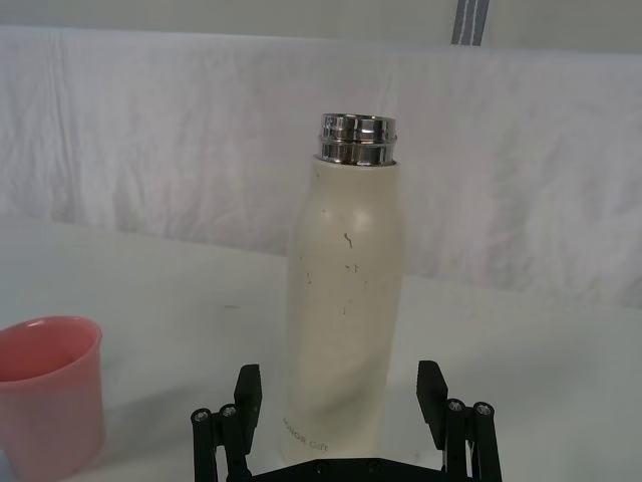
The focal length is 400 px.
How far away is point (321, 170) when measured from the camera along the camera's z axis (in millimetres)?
194

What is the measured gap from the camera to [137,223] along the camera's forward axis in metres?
0.720

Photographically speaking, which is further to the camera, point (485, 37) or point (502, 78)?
point (485, 37)

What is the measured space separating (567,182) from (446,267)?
204 mm

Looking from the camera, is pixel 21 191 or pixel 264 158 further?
pixel 21 191

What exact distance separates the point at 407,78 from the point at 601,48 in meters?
0.405

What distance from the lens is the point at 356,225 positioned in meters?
0.190

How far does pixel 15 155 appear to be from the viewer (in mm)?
720

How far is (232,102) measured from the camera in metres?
0.606

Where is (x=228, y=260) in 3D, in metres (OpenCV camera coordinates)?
(-0.141, 0.020, 0.581)

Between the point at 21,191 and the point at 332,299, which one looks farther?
the point at 21,191

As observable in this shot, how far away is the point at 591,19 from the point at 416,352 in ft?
2.206

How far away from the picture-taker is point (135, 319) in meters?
0.422

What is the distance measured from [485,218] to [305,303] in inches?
17.73

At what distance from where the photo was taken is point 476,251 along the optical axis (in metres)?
0.598

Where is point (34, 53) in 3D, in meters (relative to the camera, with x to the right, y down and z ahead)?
(-0.482, -0.322, 0.652)

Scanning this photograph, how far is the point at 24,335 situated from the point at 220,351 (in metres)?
0.163

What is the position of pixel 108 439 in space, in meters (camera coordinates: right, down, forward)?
(-0.153, 0.137, 0.278)

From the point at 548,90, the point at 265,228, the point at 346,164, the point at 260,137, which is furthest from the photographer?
the point at 265,228

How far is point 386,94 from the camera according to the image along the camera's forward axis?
55.2cm

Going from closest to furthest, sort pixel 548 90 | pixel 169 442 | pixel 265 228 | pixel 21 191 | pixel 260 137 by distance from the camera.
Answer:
pixel 169 442
pixel 548 90
pixel 260 137
pixel 265 228
pixel 21 191

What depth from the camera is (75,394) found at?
23.4 centimetres

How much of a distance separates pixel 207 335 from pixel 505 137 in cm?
46.2
